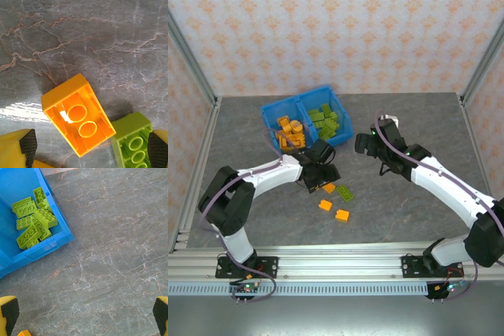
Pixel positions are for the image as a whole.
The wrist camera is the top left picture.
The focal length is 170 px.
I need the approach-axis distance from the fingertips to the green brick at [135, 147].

2.9 centimeters.

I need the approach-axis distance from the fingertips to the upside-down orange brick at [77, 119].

1.6 centimeters.

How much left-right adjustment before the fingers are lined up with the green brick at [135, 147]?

Close to 3.5 centimeters to the right.

